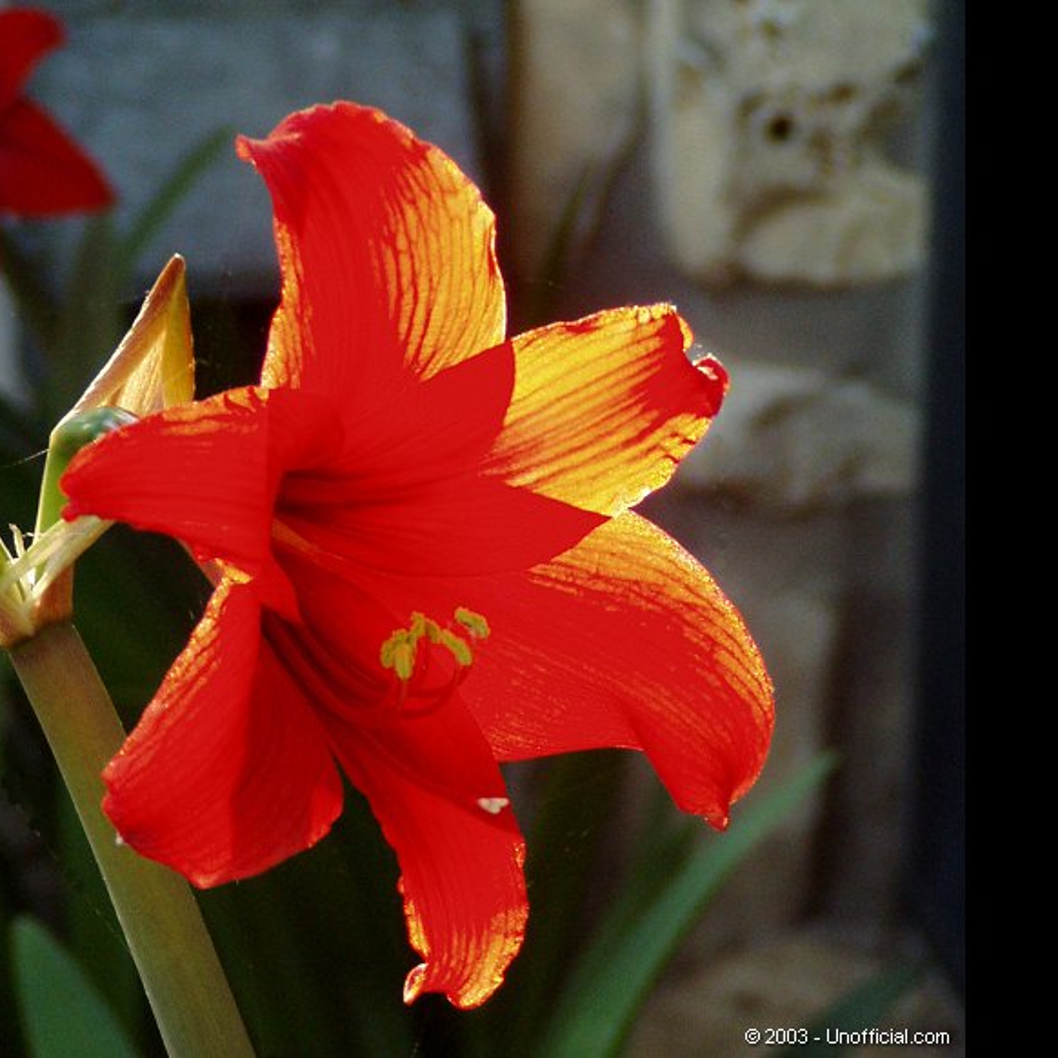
What's the camera's distance to the red amaryllis flower seen at 419,555? Tell me briefly.
About 38.6 centimeters.
What's the camera's distance to the amaryllis petal seen at 224,755? Tell me briefly.
About 34.9 centimeters.
How much does the red amaryllis flower seen at 419,555 measure along its longest side? Tell me briefly.
Estimated 15.1 centimeters.
From this photo, how wide is the amaryllis petal seen at 224,755? Tell me briefly.
Roughly 3.4 centimeters.
